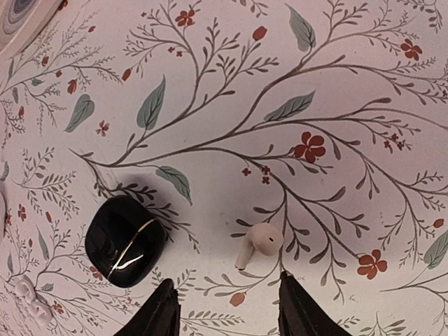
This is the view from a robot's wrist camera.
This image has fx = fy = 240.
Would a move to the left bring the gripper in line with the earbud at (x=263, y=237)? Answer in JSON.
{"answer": false}

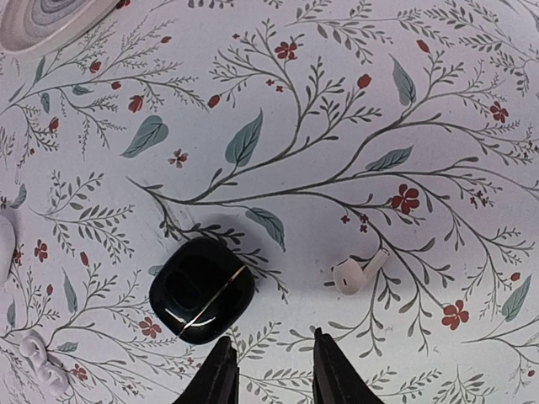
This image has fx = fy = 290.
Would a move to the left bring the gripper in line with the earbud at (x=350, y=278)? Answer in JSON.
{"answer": false}

